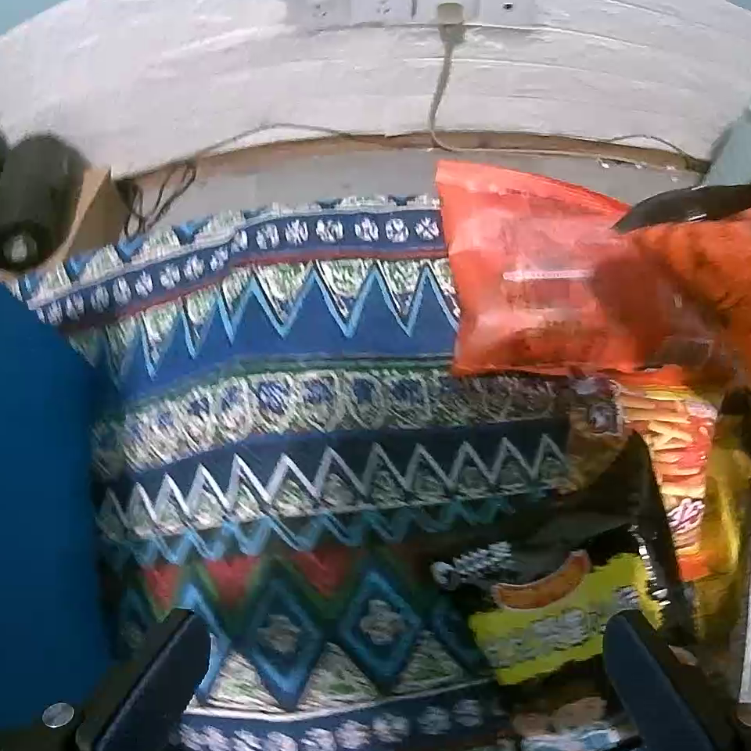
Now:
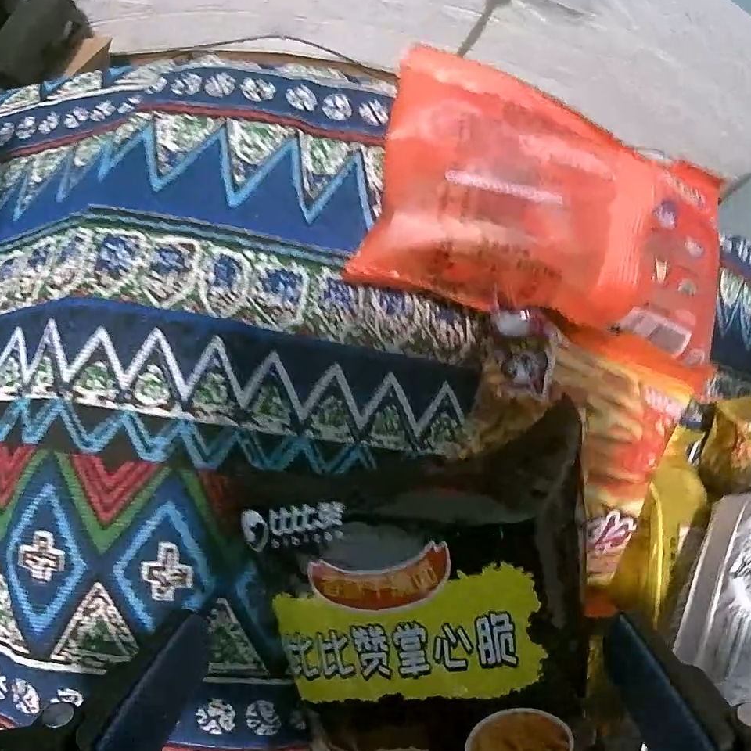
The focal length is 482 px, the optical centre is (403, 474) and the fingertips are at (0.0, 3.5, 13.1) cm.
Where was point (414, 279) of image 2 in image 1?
[504, 365]
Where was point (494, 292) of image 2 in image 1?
[565, 363]
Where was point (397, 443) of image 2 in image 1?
[522, 488]
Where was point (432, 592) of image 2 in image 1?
[580, 584]
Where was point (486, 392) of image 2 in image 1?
[576, 435]
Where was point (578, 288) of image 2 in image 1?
[622, 338]
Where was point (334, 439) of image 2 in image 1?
[478, 497]
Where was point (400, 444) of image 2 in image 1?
[524, 488]
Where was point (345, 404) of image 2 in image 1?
[478, 469]
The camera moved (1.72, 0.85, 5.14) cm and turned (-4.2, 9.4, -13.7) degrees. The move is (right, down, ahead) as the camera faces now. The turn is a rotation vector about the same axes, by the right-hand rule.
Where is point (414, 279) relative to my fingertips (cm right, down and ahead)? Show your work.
Match in image 1: (504, 365)
Lens distortion: too large to triangulate
Estimated depth ≈ 13.7 cm
Right of the camera ≈ 0.3 cm
Down from the camera ≈ -5.9 cm
From the fingertips = (right, down, depth) − fingertips = (0.3, -5.9, 13.7) − (0.0, 3.5, 13.1) = (0.3, -9.4, 0.6) cm
Between the fingers? no
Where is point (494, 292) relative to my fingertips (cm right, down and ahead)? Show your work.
Match in image 1: (565, 363)
Lens distortion: too large to triangulate
Estimated depth ≈ 13.9 cm
Right of the camera ≈ 2.8 cm
Down from the camera ≈ -5.6 cm
From the fingertips = (right, down, depth) − fingertips = (2.8, -5.6, 13.9) − (0.0, 3.5, 13.1) = (2.8, -9.1, 0.8) cm
Between the fingers? no
